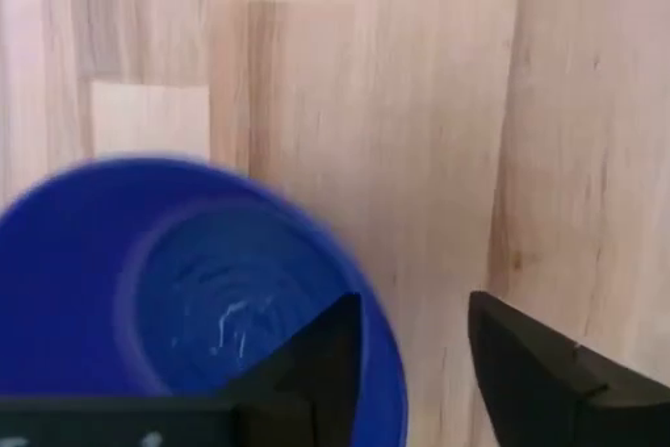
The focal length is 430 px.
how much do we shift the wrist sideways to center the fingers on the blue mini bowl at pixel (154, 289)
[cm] 8.0 centimetres to the left
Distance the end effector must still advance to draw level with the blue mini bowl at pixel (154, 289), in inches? 0.9 inches
